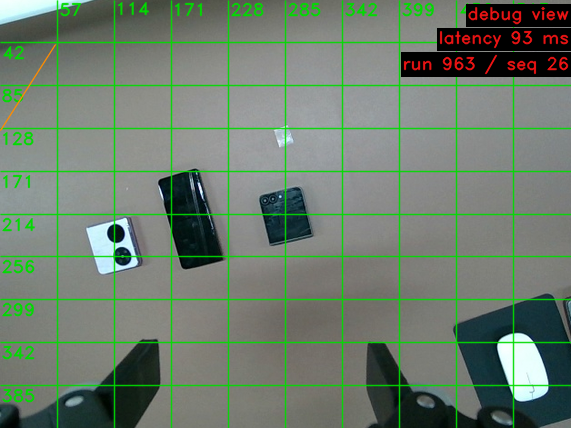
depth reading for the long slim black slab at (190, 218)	58 centimeters.
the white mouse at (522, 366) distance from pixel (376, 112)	45 centimeters.
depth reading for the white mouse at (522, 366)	54 centimeters.
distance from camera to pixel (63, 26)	58 centimeters.
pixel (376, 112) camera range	55 centimeters.
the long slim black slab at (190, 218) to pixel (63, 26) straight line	38 centimeters.
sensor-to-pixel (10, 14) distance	56 centimeters.
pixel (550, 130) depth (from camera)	53 centimeters.
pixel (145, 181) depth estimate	59 centimeters.
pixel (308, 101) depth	56 centimeters.
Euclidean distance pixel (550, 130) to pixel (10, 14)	86 centimeters.
